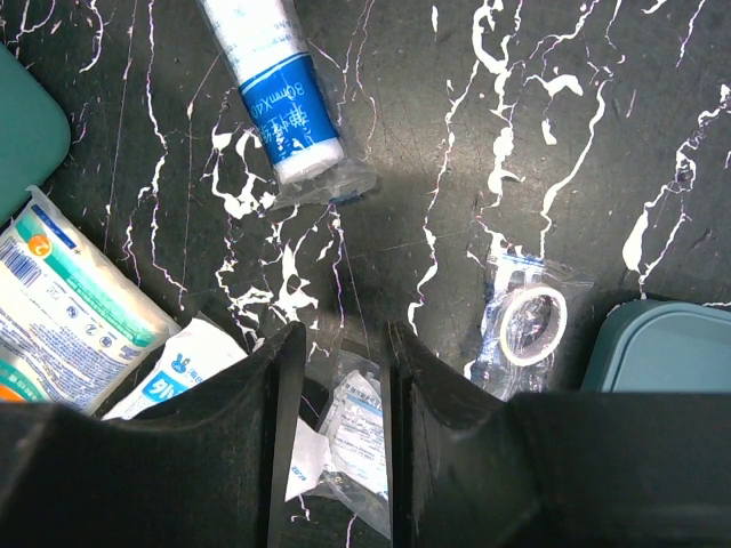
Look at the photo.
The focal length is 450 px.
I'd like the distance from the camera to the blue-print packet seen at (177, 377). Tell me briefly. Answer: Estimated at 208 mm.
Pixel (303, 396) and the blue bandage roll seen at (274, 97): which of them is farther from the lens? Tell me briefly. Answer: Pixel (303, 396) is the farther one.
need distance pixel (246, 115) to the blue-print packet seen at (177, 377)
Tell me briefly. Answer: I get 125 mm.
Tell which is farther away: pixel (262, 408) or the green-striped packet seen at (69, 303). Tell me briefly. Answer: The green-striped packet seen at (69, 303) is further.
